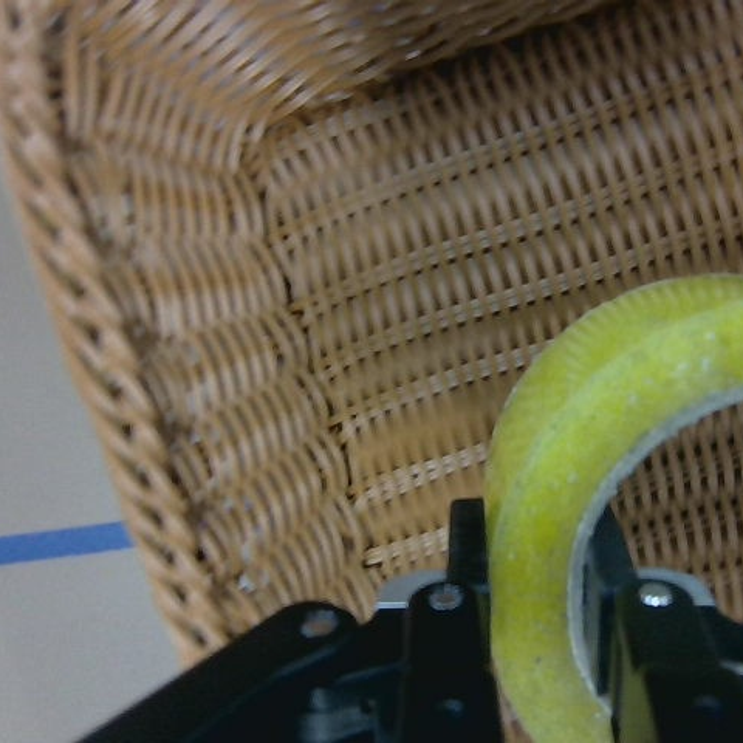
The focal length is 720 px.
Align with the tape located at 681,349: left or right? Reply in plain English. Relative to my fingers, the tape located at 681,349 is on my right.
